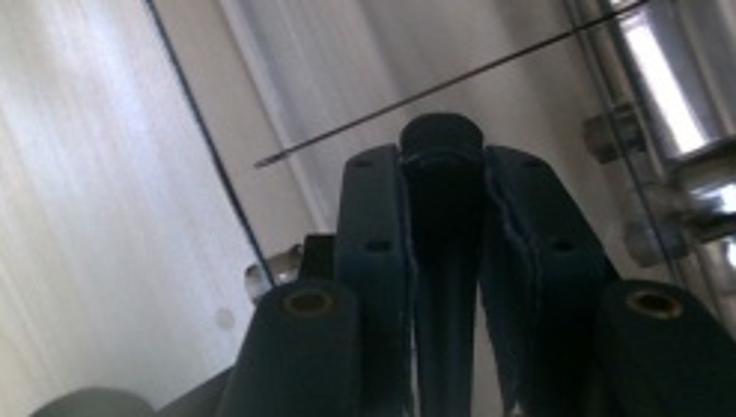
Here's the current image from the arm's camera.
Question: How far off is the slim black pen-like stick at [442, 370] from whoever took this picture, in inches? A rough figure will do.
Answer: 4 inches, roughly.

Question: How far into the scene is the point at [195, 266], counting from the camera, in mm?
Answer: The depth is 191 millimeters.

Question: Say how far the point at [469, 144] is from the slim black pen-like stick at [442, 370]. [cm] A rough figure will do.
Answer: Straight line: 4 centimeters.

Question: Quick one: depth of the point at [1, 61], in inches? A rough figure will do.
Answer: That's 8 inches.

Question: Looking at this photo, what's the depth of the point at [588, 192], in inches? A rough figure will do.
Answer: Roughly 6 inches.

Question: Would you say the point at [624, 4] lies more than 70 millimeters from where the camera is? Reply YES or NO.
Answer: YES

